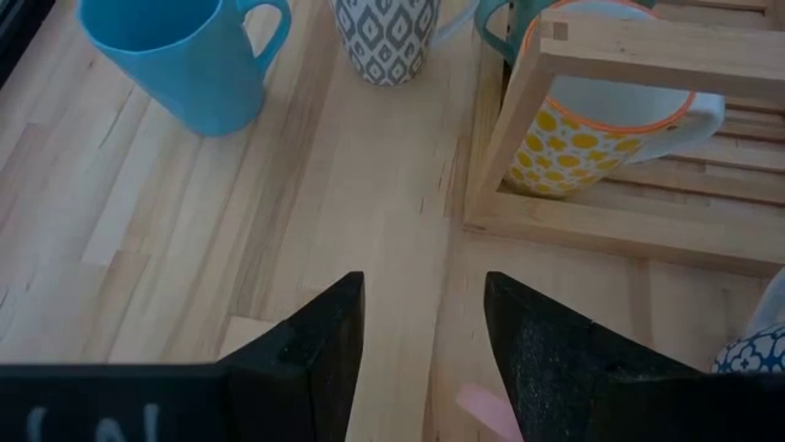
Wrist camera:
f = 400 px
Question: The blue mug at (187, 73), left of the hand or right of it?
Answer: left

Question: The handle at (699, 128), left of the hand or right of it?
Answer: right

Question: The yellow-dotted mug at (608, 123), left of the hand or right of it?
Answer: right

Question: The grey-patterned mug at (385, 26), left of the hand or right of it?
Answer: left

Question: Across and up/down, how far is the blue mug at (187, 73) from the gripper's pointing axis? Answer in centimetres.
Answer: 13.9 left, 6.0 up

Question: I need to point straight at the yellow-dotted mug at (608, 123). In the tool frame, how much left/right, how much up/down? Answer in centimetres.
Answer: 9.3 right, 3.6 up

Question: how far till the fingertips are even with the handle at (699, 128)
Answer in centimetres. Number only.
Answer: 12.1

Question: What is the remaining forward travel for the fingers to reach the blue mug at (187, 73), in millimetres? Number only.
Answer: 163

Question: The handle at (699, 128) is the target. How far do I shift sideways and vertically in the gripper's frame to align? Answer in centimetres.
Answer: 15.3 right, 3.2 up

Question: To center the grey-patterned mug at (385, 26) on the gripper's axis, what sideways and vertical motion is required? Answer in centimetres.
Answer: 1.7 left, 9.0 up

